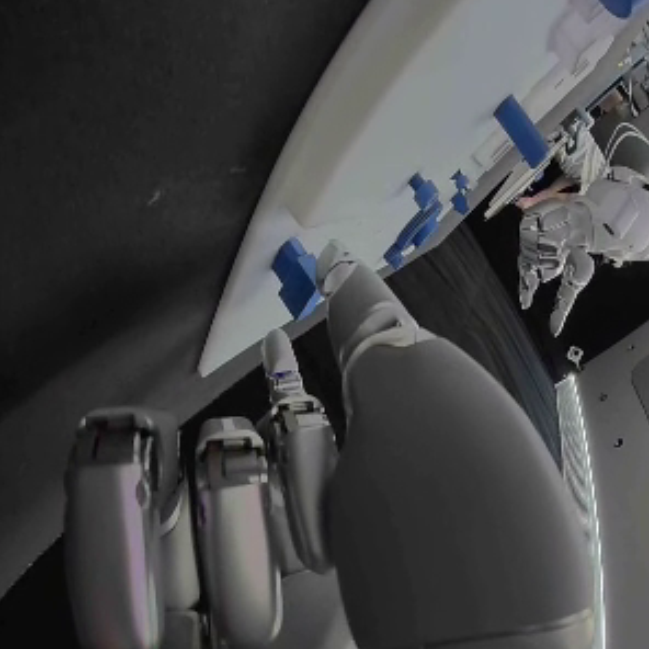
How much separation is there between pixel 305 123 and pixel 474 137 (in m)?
0.15

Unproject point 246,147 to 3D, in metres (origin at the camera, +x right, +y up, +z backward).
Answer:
(-0.025, 0.045, -0.089)

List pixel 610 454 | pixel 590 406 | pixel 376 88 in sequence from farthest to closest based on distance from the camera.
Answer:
pixel 590 406 > pixel 610 454 > pixel 376 88

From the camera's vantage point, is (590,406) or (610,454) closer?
(610,454)

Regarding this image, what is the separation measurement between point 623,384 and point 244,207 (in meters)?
2.98

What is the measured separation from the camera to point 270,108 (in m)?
0.08

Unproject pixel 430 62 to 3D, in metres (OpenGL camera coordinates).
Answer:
(0.030, 0.066, -0.077)

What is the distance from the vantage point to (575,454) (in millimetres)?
1624

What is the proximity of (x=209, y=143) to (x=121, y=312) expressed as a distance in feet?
0.19

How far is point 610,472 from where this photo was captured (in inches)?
49.40

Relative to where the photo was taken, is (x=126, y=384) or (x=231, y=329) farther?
(x=231, y=329)

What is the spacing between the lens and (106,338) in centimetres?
9.8

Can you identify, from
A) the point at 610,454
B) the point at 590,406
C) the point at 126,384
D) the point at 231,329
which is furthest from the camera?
the point at 590,406

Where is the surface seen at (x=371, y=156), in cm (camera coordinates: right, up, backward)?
(1.6, 5.1, -10.5)

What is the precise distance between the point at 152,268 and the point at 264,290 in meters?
0.08

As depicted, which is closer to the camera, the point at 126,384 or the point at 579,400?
the point at 126,384

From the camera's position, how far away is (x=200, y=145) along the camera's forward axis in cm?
7.5

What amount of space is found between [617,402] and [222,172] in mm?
2854

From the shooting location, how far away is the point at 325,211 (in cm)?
11.1

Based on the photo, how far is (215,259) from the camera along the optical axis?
12.4 centimetres

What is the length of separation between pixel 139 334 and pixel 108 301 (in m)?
0.03

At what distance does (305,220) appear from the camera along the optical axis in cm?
10.8

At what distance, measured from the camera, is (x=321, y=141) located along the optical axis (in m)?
0.09
